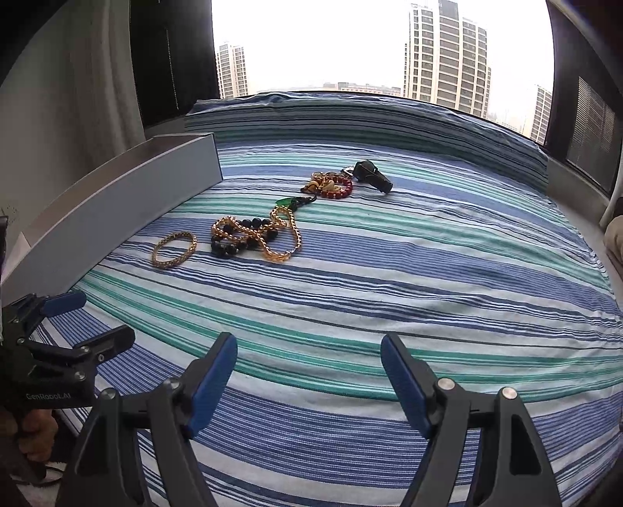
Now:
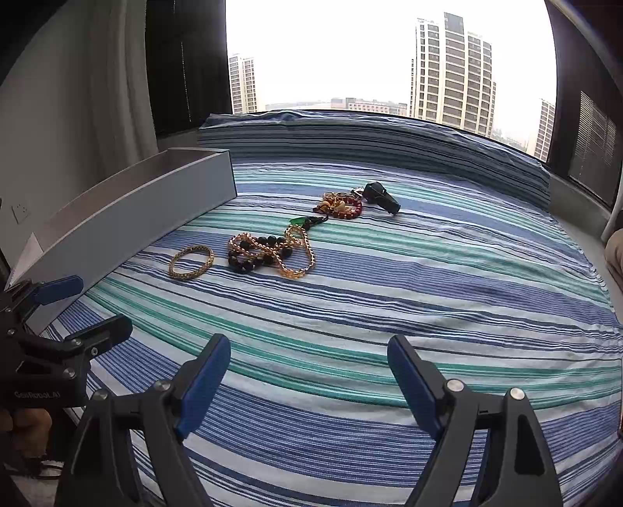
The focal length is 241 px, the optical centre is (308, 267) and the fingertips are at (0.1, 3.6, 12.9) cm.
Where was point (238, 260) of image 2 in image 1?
[221, 245]
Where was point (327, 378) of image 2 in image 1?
[313, 369]
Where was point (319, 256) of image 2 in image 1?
[307, 238]
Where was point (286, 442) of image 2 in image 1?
[271, 440]
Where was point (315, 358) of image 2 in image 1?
[301, 347]
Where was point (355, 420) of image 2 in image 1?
[344, 416]
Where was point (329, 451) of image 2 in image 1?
[317, 450]
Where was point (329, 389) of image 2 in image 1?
[316, 382]
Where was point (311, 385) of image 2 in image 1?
[297, 378]
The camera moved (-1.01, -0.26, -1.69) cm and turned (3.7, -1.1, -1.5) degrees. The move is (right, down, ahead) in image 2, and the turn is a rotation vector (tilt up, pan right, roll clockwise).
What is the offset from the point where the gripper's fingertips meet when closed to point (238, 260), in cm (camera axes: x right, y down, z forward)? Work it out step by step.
Match in image 1: (221, 245)
Lens distortion: too large to triangulate
Depth: about 29.1 cm
Right of the camera: about -8.7 cm
Down from the camera: about -0.9 cm
From the fingertips = (right, down, depth) - fingertips = (-8.7, -0.9, 29.1) - (0.1, 3.6, 12.9) = (-8.8, -4.5, 16.2) cm
Would closing now pinch that exact spot? no
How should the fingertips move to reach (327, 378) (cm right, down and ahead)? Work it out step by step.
Match in image 1: (313, 369)
Lens distortion: too large to triangulate
Depth: about 18.1 cm
Right of the camera: about 1.6 cm
Down from the camera: about 9.0 cm
From the fingertips = (right, down, depth) - fingertips = (1.6, 9.0, 18.1) - (0.1, 3.6, 12.9) = (1.5, 5.4, 5.2) cm
Would closing now pinch that exact spot? no
